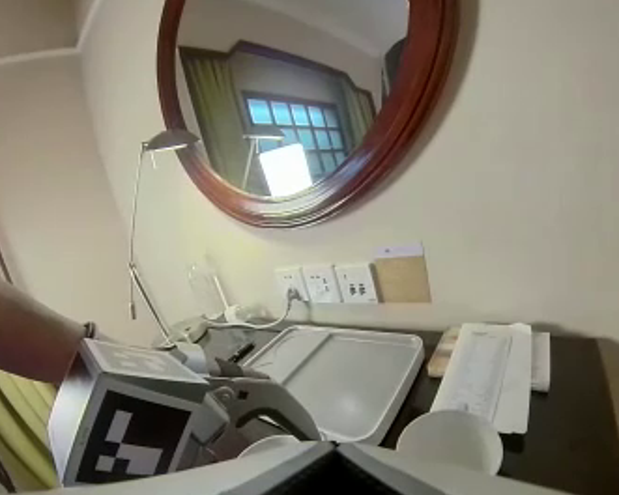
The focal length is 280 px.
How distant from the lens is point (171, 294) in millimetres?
1244

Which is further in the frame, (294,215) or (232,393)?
(294,215)

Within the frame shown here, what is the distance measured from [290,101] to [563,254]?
53.9cm

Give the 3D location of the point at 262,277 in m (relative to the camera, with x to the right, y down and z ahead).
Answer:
(-0.129, 0.081, 0.768)

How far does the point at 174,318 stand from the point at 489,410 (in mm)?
1409

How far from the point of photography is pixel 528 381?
26.3 centimetres

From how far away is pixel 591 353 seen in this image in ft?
0.887

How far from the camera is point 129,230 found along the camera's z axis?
1.295 meters

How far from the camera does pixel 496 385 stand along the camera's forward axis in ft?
0.922

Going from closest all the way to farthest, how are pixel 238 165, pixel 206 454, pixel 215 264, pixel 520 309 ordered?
pixel 206 454 < pixel 520 309 < pixel 238 165 < pixel 215 264

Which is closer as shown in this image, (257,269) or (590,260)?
(590,260)

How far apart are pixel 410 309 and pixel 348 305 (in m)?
0.144

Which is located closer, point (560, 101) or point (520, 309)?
point (560, 101)

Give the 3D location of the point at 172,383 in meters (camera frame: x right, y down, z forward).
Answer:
(-0.075, 0.070, 0.133)

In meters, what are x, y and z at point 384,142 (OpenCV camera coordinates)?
(0.115, -0.168, 0.431)

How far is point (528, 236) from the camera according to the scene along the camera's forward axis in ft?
1.139

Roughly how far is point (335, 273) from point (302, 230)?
0.122 m

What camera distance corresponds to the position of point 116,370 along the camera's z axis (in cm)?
11.5

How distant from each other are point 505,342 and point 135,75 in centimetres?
129.9

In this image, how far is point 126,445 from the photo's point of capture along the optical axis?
0.354 feet

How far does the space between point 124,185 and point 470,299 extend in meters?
1.388

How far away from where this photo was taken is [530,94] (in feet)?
0.975

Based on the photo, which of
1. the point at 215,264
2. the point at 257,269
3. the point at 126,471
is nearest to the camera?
the point at 126,471
